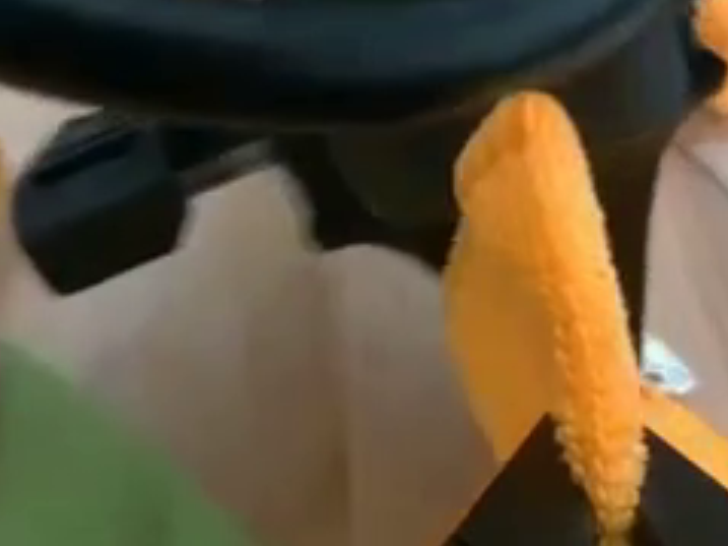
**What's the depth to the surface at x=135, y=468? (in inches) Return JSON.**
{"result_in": 8.2}

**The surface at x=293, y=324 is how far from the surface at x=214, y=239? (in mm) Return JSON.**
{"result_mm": 34}

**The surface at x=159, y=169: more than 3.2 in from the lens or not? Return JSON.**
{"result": true}

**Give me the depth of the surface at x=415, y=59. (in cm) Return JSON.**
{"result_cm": 7.4}

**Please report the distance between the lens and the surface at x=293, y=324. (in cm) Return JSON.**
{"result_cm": 25.8}

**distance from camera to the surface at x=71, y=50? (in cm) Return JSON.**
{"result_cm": 6.9}

